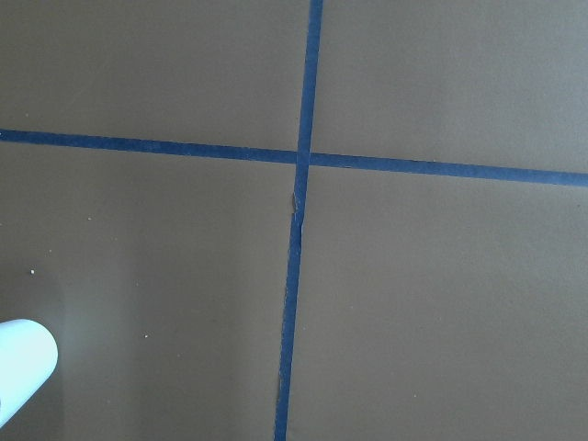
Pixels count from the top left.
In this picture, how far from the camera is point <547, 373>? Depth: 35.0 centimetres.
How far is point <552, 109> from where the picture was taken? Roughly 33.5 centimetres from the viewpoint.
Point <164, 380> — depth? The camera is 35.6 centimetres from point <164, 380>.
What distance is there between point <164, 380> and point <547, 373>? Roughly 31.7 centimetres.
